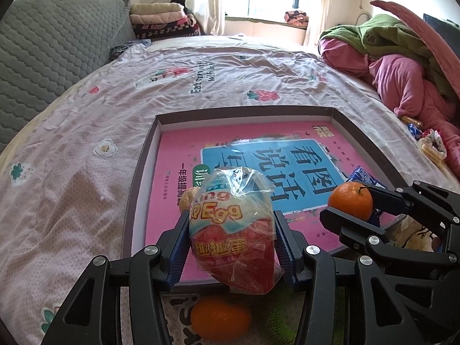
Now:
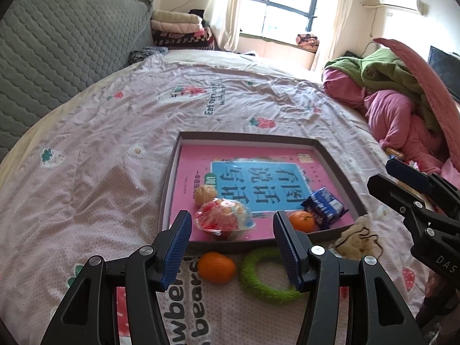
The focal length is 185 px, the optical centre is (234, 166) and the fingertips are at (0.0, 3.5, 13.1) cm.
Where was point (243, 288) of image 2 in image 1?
[268, 344]
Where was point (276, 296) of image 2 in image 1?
out of view
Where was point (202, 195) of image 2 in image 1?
[189, 201]
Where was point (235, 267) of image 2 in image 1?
[251, 318]
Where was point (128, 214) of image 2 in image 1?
[94, 236]
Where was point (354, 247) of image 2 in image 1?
[414, 248]
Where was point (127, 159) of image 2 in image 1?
[90, 161]
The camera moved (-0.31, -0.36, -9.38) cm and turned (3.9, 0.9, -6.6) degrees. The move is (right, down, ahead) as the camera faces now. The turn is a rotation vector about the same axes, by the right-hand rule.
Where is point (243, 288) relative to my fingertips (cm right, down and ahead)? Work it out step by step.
Same point in image 1: (268, 344)
Lens distortion: too large to triangulate
Depth by eye ≈ 17.2 cm
Right of the camera ≈ 1.0 cm
Down from the camera ≈ 13.5 cm
Offset = (right, down, depth) - fingertips = (1.0, 13.5, 17.2) - (0.0, 3.5, 13.1) = (1.0, 10.0, 4.1) cm
Would the fingertips close on that exact spot? no
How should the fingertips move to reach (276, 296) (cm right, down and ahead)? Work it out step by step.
Same point in image 1: out of view, so can't triangulate
Depth by eye ≈ 15.0 cm
Right of the camera ≈ 4.3 cm
Down from the camera ≈ 13.2 cm
Offset = (right, down, depth) - fingertips = (4.3, 13.2, 15.0) - (0.0, 3.5, 13.1) = (4.3, 9.7, 1.9) cm
Would the fingertips close on that exact spot? no
